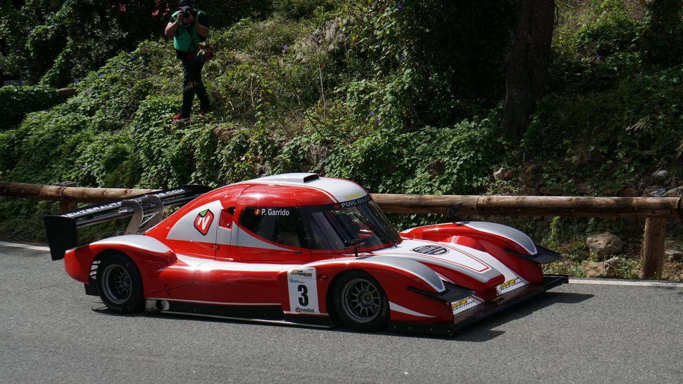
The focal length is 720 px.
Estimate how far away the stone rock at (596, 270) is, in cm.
887.5
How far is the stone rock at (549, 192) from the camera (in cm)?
1054.7
